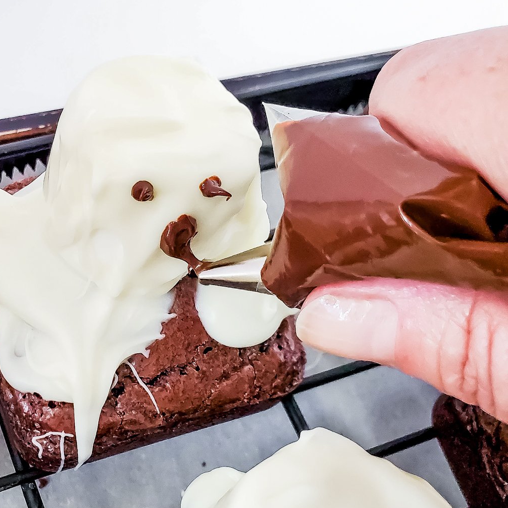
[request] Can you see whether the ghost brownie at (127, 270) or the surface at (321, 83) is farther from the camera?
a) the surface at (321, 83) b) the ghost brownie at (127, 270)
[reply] a
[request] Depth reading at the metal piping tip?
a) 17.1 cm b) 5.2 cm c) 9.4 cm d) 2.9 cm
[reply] a
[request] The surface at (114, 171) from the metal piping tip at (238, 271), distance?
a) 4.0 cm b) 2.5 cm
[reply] b
